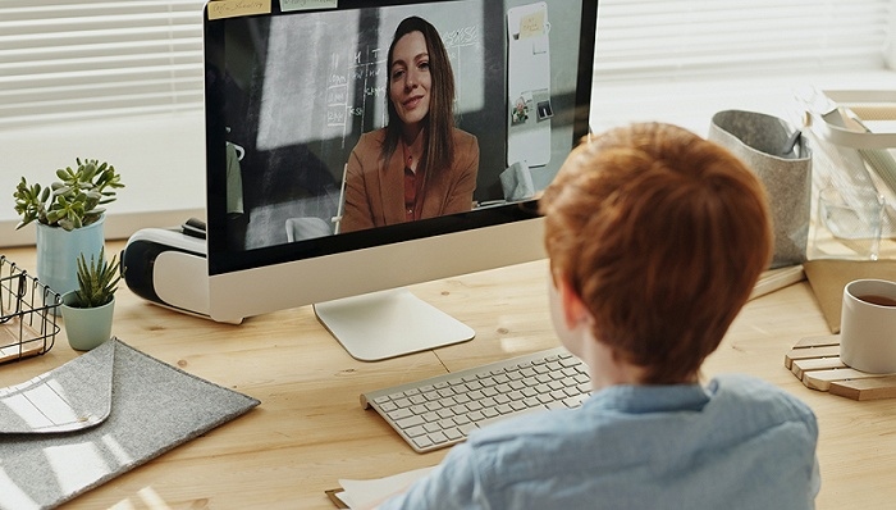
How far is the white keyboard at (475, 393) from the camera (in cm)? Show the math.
Opposite edges: (389, 425), (589, 376)
True size ≈ 25.3 cm
Size in pixels = sqrt((589 - 389)^2 + (425 - 376)^2) = 206 px
Focal length ≈ 1180 px
Depth = focal length * true size / size in pixels = 1180 * 25.3 / 206 = 144.9 cm
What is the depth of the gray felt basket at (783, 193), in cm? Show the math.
Opposite edges: (728, 110), (803, 263)
True size ≈ 26.8 cm
Size in pixels = sqrt((803 - 728)^2 + (263 - 110)^2) = 170 px
Depth = focal length * true size / size in pixels = 1180 * 26.8 / 170 = 186.0 cm
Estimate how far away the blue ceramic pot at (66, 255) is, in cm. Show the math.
Opposite edges: (104, 216), (40, 282)
True size ≈ 12.8 cm
Size in pixels = sqrt((104 - 40)^2 + (282 - 216)^2) = 92 px
Depth = focal length * true size / size in pixels = 1180 * 12.8 / 92 = 164.2 cm
